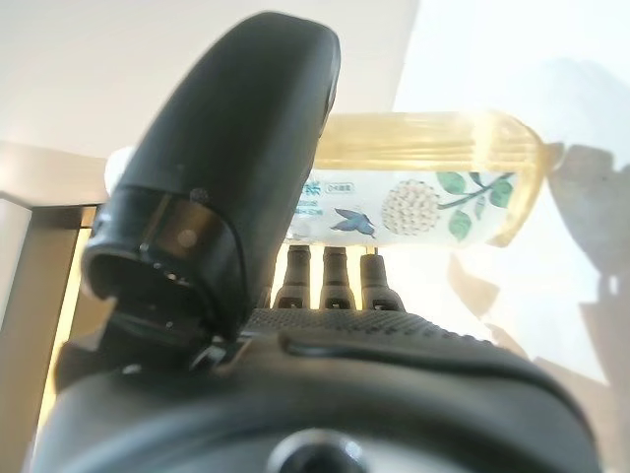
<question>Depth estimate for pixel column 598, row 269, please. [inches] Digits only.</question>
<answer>3.3</answer>
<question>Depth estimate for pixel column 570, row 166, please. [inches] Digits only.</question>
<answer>3.7</answer>
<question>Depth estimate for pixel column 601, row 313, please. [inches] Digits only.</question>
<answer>3.2</answer>
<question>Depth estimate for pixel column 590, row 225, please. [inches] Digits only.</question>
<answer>3.4</answer>
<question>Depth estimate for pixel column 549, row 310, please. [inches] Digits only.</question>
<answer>4.0</answer>
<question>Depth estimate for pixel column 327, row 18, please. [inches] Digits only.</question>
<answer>9.7</answer>
